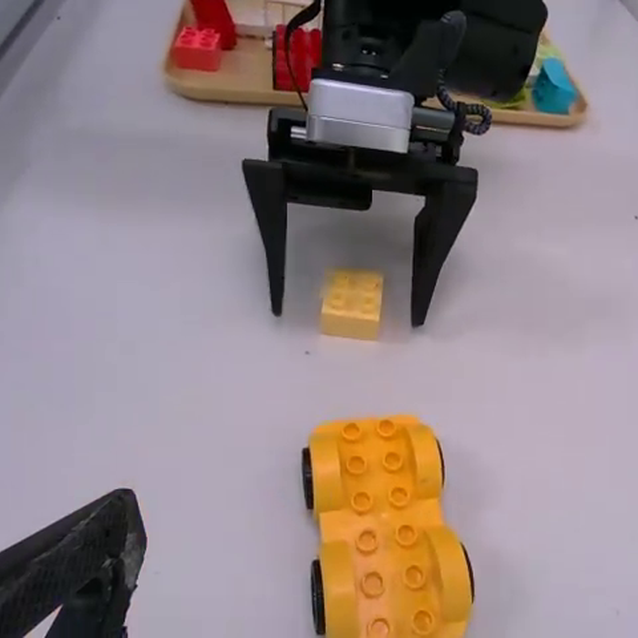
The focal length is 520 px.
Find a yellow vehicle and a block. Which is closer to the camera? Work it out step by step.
Yellow vehicle: at (391, 574), depth ≈ 20.4 cm
Block: at (350, 313), depth ≈ 28.9 cm
Comparison: 20.4 < 28.9
Answer: yellow vehicle
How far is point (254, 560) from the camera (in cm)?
21.9
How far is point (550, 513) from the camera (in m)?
0.251
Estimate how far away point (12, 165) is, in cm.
34.8
